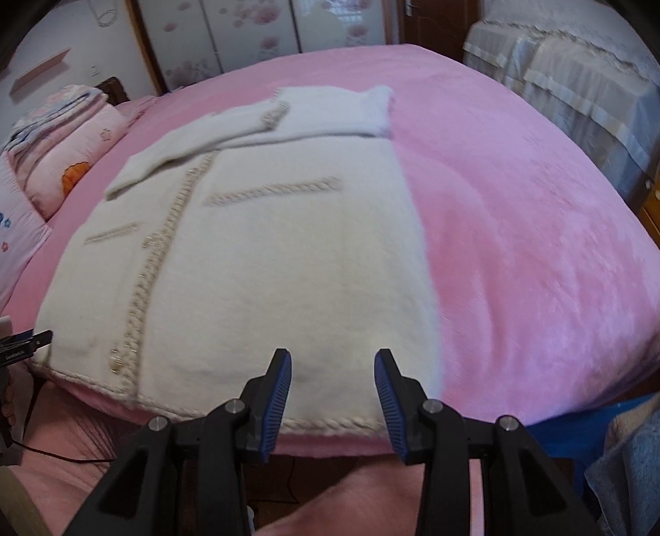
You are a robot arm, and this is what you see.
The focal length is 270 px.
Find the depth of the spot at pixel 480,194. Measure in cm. Roughly 23.5 cm.
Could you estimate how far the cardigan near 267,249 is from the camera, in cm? Estimated at 21.2 cm.
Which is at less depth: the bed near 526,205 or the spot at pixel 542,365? It's the spot at pixel 542,365.
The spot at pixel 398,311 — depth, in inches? Estimated at 6.7 in.
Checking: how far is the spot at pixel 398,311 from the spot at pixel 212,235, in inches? Looks like 7.0 in.
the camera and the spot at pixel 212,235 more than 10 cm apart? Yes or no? yes
